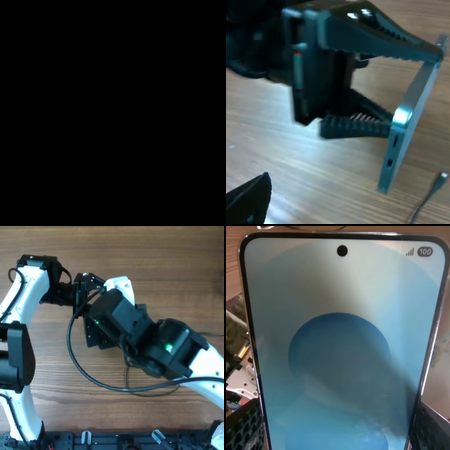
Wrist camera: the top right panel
> Determine whether the gripper is lined up with the phone at 410,118 to a tolerance of 1 inch. (yes/no)
No
> tcp to the phone at 410,118 along the approach axis, how far
About 0.6 inches
